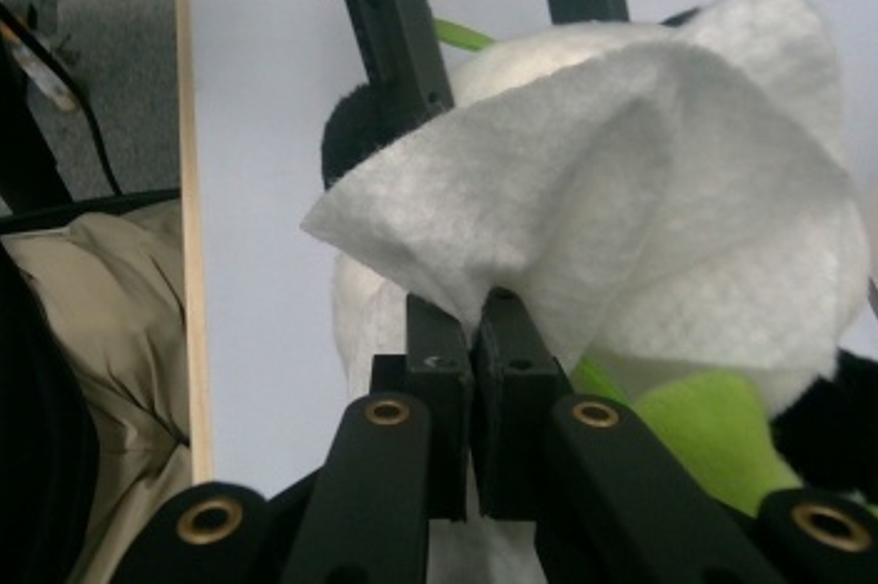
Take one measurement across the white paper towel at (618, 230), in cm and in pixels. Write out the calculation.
True size ~ 10.5 cm
Endpoints: (334, 292), (849, 180)
Apparent size = sqrt((849 - 334)**2 + (292 - 180)**2) = 527 px
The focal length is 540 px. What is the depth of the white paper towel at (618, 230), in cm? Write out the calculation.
Depth = focal length * true size / apparent size = 540 * 10.5 / 527 = 10.8 cm
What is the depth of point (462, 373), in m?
0.078
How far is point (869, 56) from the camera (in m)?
0.318
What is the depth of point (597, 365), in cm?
11.1
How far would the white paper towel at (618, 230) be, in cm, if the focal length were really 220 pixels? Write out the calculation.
Depth = focal length * true size / apparent size = 220 * 10.5 / 527 = 4.4 cm
